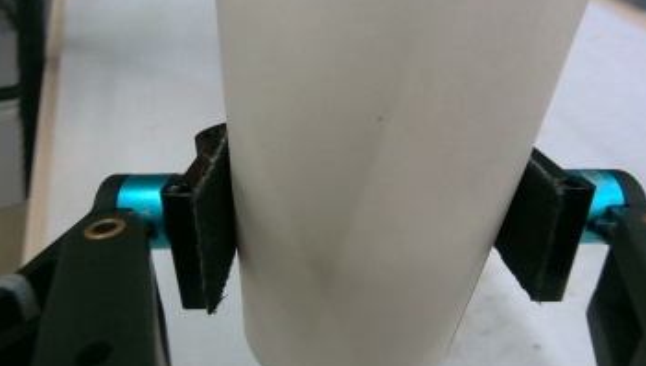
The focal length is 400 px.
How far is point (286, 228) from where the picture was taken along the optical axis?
0.07 metres

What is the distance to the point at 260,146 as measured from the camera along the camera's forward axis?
0.07m

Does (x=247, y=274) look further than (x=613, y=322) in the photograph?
Yes

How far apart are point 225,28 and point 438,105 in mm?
37

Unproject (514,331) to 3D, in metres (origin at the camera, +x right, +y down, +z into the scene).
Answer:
(0.085, 0.066, 0.177)

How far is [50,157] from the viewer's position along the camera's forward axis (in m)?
0.24

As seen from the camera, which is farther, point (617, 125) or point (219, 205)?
point (617, 125)

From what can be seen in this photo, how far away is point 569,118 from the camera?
0.28 m

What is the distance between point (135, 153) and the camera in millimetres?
247

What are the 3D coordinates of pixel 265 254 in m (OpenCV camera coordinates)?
(-0.011, 0.014, 0.081)

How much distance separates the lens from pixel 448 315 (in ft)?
0.29

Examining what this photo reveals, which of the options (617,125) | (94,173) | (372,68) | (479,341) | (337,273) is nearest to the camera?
(372,68)

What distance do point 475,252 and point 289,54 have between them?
5.3 centimetres

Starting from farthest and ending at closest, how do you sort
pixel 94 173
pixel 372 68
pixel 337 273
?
1. pixel 94 173
2. pixel 337 273
3. pixel 372 68

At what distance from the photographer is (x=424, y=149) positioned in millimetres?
60

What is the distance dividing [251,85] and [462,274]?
55mm

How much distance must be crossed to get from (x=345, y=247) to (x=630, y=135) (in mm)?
286

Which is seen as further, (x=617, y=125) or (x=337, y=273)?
(x=617, y=125)

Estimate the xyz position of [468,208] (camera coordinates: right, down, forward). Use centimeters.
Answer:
(2.5, 0.4, 6.9)

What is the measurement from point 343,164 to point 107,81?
11.59 inches

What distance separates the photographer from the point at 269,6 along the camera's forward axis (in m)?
0.06

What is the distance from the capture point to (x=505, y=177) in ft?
0.23

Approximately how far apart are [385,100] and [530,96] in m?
0.03
